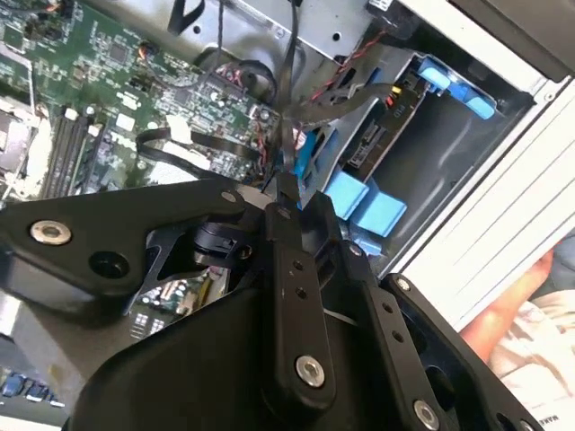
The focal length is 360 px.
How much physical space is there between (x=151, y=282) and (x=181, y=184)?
2.9cm

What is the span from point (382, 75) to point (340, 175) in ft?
0.202

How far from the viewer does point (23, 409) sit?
0.300 meters

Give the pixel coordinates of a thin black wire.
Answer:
[286, 118]

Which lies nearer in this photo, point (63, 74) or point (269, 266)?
point (269, 266)

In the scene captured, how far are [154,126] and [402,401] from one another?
12.12 inches

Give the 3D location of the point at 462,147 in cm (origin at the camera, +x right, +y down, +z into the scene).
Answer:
(11.3, -4.3, 22.7)

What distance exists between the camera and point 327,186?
21.5cm

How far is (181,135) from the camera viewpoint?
223mm

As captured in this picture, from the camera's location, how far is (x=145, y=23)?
0.944 ft

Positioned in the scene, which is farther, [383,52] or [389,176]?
[389,176]

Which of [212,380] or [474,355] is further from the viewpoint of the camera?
[474,355]

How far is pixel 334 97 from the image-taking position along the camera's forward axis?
0.244 m

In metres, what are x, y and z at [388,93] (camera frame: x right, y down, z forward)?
(0.053, -0.063, 0.184)

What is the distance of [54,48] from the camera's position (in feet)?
0.935

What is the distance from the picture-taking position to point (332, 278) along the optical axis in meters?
0.113

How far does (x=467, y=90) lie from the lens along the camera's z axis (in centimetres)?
19.2

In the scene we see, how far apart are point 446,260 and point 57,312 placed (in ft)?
1.497
